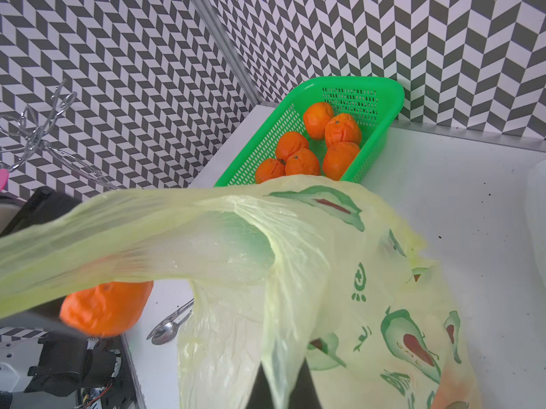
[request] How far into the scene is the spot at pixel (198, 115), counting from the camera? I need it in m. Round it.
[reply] About 0.73 m from the camera.
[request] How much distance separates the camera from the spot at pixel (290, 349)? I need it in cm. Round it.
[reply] Its depth is about 8 cm.
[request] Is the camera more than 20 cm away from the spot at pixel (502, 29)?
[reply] Yes.
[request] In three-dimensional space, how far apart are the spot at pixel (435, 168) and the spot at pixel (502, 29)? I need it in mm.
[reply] approx 179 mm
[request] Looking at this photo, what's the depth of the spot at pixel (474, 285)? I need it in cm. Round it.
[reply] 30 cm or so.
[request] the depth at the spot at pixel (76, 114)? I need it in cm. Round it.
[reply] It's 55 cm away.
